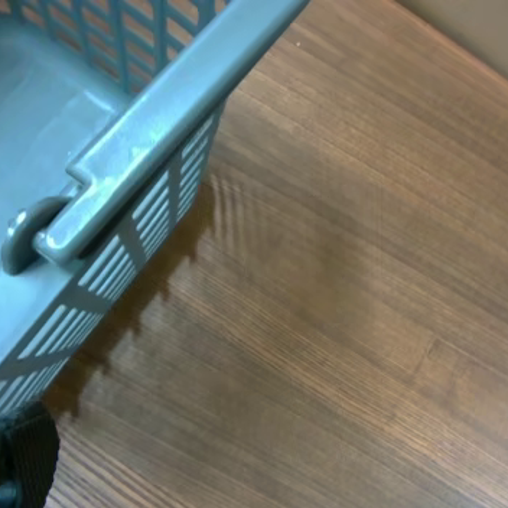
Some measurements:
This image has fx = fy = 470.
The camera sees the grey plastic basket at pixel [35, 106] at a depth of 37 centimetres.
The side-to-side move that centers the gripper on the grey plastic basket is 20 centimetres to the left.
On the wrist cam picture, the grey plastic basket is away from where the fingers aim, vertically, by 2 centimetres up.
